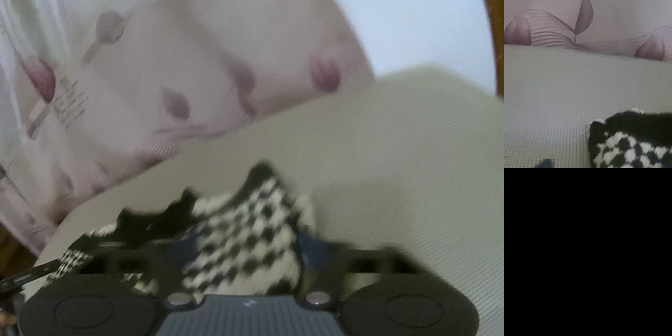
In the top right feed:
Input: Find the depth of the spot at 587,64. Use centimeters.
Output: 38.2
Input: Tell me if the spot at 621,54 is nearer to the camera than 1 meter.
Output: yep
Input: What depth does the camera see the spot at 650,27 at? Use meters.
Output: 0.399
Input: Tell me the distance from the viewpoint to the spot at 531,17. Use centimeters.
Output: 38.4
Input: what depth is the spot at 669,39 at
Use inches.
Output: 16.4
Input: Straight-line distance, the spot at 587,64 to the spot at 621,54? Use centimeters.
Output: 7.2
